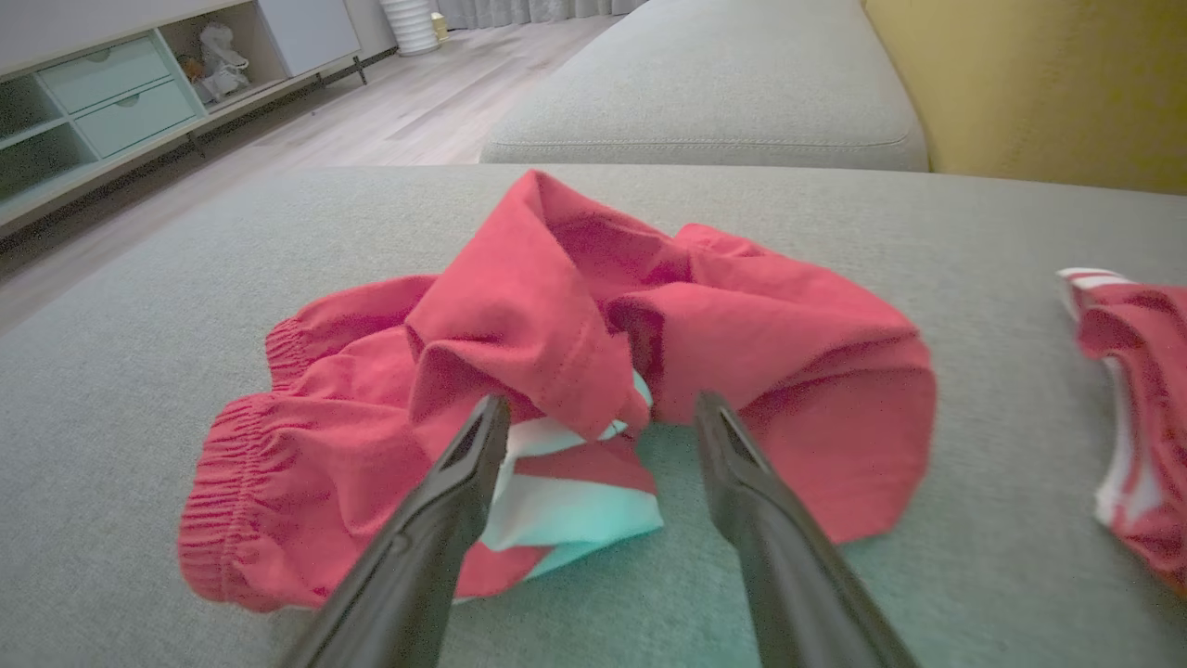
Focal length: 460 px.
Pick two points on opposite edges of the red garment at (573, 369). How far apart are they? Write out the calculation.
Physical span ≈ 22.3 cm
Endpoints: (222, 413), (915, 328)
Span in the image = √((915 - 222)² + (413 - 328)²) = 698 px
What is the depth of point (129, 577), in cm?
18.9
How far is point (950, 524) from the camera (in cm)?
14.9
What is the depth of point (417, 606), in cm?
6.4
